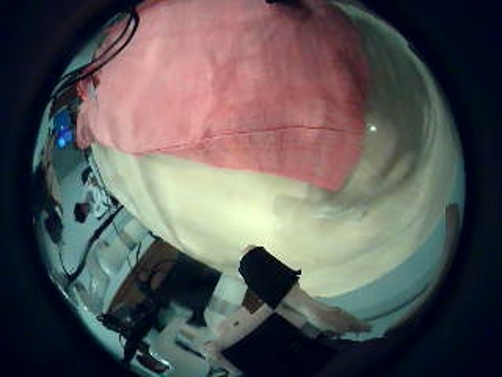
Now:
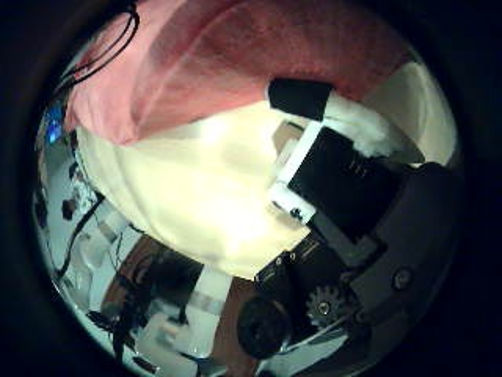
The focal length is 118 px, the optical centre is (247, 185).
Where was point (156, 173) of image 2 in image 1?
[190, 205]
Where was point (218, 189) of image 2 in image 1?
[249, 224]
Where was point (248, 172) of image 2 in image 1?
[276, 216]
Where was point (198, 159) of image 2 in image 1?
[234, 203]
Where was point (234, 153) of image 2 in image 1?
[266, 203]
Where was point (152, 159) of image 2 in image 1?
[188, 194]
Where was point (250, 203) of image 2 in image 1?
[274, 235]
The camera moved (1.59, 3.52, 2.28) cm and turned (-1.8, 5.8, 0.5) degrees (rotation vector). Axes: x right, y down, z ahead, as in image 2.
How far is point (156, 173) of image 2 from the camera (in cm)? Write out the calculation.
Same point in image 1: (190, 205)
Lens distortion: too large to triangulate
Depth: about 11.3 cm
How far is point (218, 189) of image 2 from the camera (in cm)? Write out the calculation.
Same point in image 1: (249, 224)
Lens distortion: small
Corrected for the turn = (249, 224) rotated by (1.8, -5.8, -0.5) degrees = (237, 220)
Shift in y = 220 - 189 = 31 px
Pixels from centre = 220 - 185 = 35 px
Depth = (focal length * move down - pixels from centre * move ahead) / shift = (118 * 3.52 - 35 * 2.28) / 31 = (415.36 - 79.8) / 31 = 335.56 / 31 = 10.8 cm
